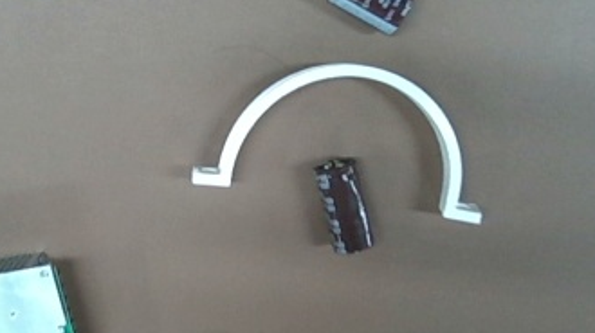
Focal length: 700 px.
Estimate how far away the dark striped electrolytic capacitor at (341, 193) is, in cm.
47.9
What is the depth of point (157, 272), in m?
0.518
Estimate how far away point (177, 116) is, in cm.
48.0
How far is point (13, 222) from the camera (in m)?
0.507
